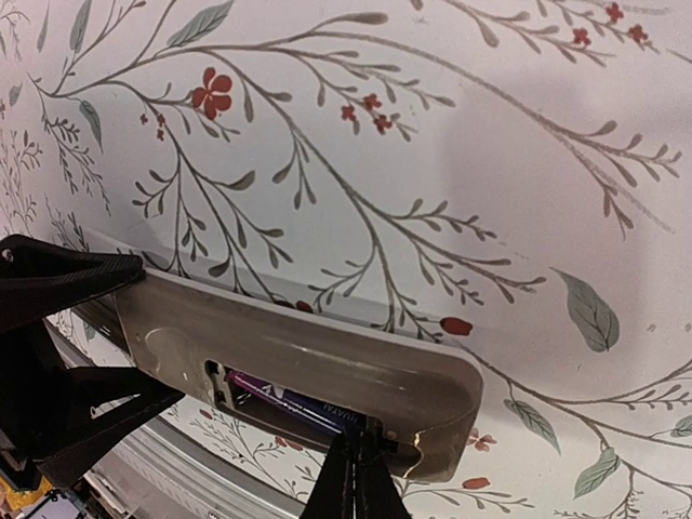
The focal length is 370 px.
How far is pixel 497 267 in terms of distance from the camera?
0.08 meters

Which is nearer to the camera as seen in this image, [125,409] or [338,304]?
[338,304]

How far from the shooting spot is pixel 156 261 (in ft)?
0.43

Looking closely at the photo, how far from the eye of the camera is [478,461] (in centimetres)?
10.7

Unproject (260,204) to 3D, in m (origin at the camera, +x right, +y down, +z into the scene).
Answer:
(-0.025, -0.015, 0.101)

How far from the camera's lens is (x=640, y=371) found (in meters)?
0.07

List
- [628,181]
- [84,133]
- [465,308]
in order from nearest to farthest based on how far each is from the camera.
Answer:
[628,181], [465,308], [84,133]

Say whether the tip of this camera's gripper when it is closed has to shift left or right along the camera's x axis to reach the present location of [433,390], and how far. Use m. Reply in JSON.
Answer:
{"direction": "right", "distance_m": 0.019}

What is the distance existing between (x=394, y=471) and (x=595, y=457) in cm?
6.7

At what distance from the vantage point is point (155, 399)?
0.441 feet

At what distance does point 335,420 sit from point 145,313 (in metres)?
0.07

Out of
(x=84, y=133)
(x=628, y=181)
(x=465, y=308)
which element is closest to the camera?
(x=628, y=181)

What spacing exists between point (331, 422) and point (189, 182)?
0.277 ft

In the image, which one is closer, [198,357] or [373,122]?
[373,122]

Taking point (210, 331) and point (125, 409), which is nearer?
point (210, 331)

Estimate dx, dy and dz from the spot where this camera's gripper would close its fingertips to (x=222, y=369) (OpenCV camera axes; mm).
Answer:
(-39, -18, 11)

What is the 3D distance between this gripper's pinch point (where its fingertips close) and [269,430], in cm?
3.1

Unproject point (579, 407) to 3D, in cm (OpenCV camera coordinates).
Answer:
(6.6, 4.3, 8.5)

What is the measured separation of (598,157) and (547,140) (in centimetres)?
1.2

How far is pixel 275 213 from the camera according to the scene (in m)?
0.10

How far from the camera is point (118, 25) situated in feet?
0.32

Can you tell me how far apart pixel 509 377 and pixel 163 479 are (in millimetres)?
304

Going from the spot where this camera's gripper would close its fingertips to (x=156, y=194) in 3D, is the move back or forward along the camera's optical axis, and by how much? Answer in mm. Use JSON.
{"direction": "forward", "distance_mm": 24}

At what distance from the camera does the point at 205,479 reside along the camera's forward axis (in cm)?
20.8

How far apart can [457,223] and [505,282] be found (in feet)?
0.06

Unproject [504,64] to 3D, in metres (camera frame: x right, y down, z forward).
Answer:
(0.032, -0.039, 0.064)

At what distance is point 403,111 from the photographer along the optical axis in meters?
0.08
